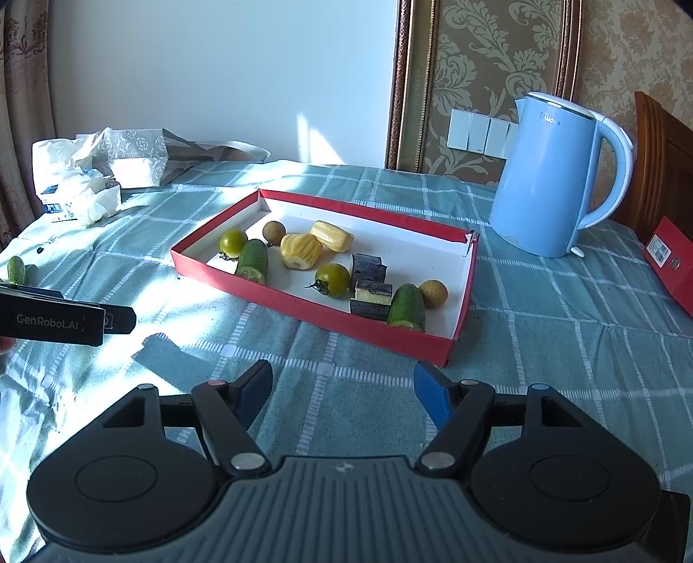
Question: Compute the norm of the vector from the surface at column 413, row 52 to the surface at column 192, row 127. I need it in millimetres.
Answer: 630

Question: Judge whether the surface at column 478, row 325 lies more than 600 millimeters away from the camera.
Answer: No.

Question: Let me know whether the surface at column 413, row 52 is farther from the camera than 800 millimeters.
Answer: No.

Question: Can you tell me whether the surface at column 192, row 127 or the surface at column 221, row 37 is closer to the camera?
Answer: surface at column 221, row 37

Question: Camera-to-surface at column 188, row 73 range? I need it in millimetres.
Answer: 670

